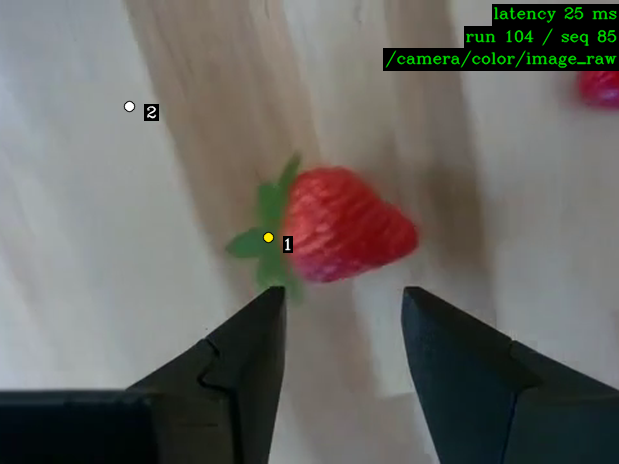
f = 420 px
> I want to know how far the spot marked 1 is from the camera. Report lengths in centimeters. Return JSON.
{"answer_cm": 13.3}
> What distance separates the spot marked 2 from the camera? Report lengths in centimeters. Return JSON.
{"answer_cm": 12.6}
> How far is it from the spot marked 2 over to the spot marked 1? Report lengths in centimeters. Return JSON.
{"answer_cm": 5.8}
